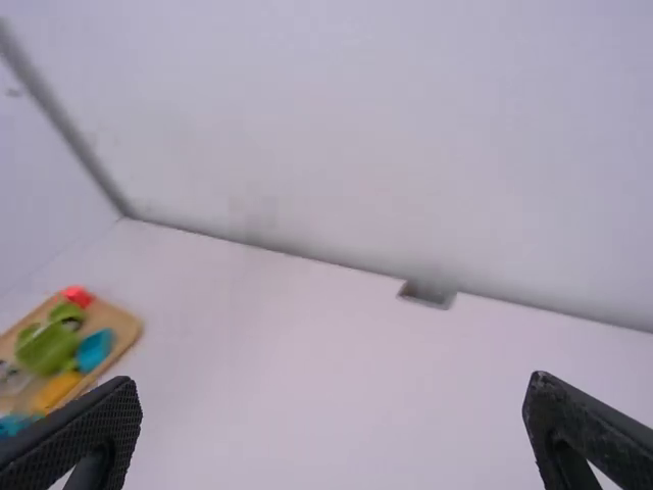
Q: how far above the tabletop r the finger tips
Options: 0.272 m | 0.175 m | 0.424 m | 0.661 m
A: 0.272 m
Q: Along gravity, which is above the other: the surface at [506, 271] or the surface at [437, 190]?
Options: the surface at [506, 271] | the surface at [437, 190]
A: the surface at [437, 190]
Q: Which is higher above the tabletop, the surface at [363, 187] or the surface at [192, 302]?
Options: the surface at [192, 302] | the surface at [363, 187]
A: the surface at [363, 187]
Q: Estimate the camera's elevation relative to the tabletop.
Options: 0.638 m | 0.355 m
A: 0.355 m
